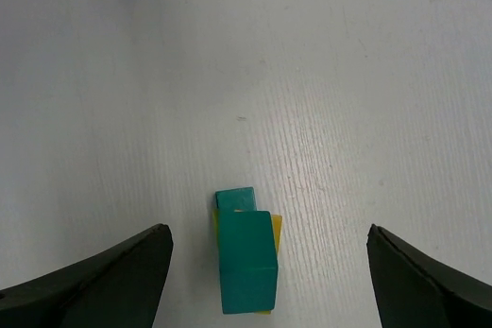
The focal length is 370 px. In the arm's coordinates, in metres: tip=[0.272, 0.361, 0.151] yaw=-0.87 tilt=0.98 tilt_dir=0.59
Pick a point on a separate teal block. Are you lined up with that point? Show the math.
Separate teal block: at (239, 198)
Where the gripper would land if lowered vertically: (264, 233)
Error right in the image ~ -0.009 m
Error up in the image ~ 0.022 m
Image right, in the arm's axes = (cos(yaw), sin(yaw)) = (cos(-0.87), sin(-0.87)) = (0.645, -0.764)
Image up, in the arm's axes = (-sin(yaw), cos(yaw)) = (0.764, 0.645)
Move = error right * image right + error up * image up = -0.009 * (0.645, -0.764) + 0.022 * (0.764, 0.645) = (0.011, 0.021) m
Target = tip + move = (0.272, 0.361) + (0.011, 0.021) = (0.283, 0.382) m
Length of the move = sqrt(0.011**2 + 0.021**2) = 0.024 m
Lined up (within 0.02 m)? 0.024 >= 0.02, so no
